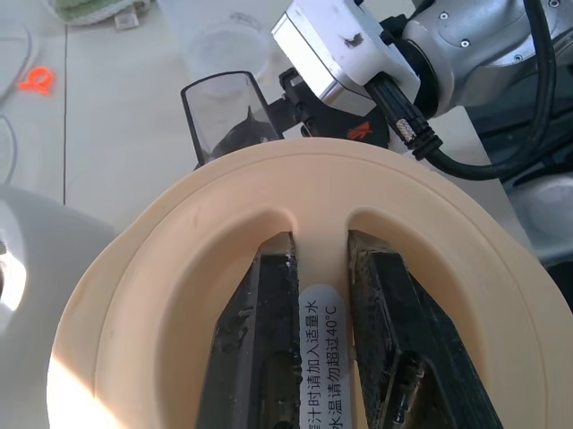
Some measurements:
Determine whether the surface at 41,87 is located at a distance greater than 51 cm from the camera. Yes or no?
no
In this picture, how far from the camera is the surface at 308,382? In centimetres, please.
about 8.3 cm
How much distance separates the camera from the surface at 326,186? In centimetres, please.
about 10.6 cm
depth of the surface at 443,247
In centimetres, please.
about 10.0 cm
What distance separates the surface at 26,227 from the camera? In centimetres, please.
about 13.6 cm
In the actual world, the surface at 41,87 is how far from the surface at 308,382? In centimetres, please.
about 40.4 cm
